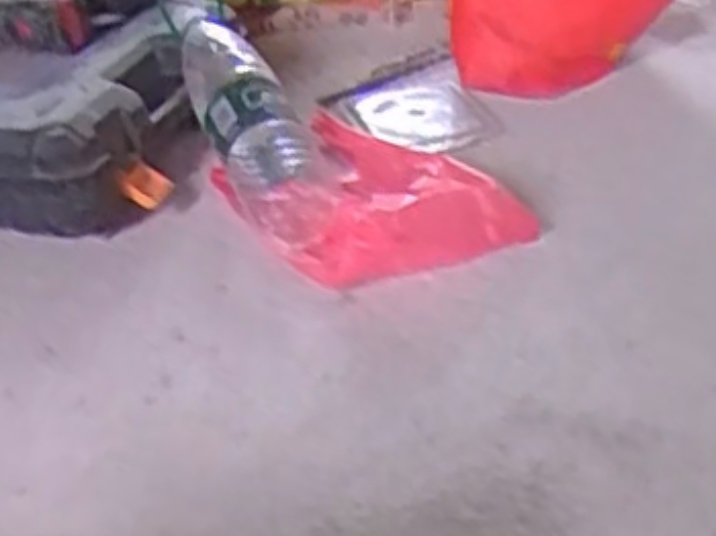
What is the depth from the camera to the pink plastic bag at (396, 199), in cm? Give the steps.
Edge pixels: (315, 134), (536, 216)
Real size parallel to the image plane ≈ 23.2 cm
Size in the image = √((536 - 315)² + (216 - 134)²) = 236 px
Focal length ≈ 1220 px
Depth = focal length × real size / size in the image = 1220 × 23.2 / 236 = 119.9 cm
